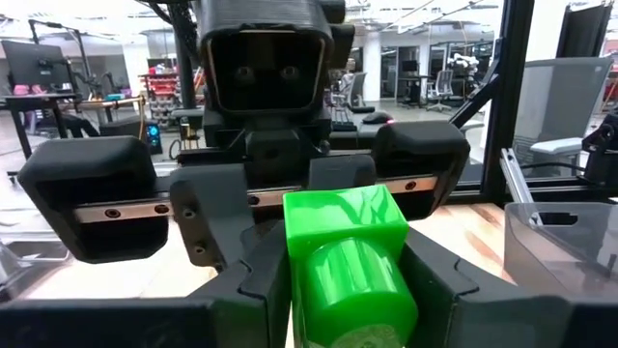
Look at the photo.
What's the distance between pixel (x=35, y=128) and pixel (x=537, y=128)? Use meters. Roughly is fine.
4.79 meters

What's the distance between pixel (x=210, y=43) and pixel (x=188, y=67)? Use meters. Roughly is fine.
1.07 meters

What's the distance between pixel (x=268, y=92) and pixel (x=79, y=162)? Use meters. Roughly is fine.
0.08 meters

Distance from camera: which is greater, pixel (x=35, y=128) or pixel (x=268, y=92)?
pixel (x=35, y=128)

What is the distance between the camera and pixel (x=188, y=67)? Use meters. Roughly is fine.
1.06 meters

